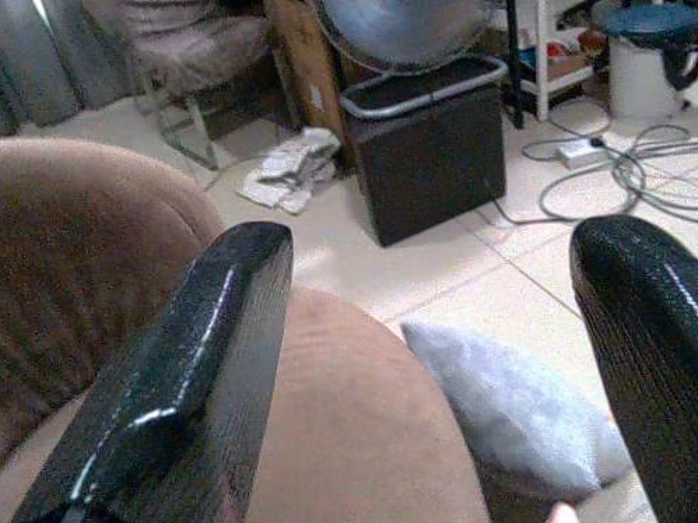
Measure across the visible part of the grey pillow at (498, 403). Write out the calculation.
Physical size ~ 27.7 cm
Opposite edges: (402, 324), (599, 487)
Size in the image = sqrt((599 - 402)**2 + (487 - 324)**2) = 256 px
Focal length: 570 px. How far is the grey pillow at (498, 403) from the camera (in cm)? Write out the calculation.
Depth = focal length * physical size / size in the image = 570 * 27.7 / 256 = 61.7 cm
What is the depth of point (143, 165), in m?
0.711
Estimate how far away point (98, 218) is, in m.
0.655
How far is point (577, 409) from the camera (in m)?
0.676
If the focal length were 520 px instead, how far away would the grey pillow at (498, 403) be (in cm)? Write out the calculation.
Depth = focal length * physical size / size in the image = 520 * 27.7 / 256 = 56.3 cm
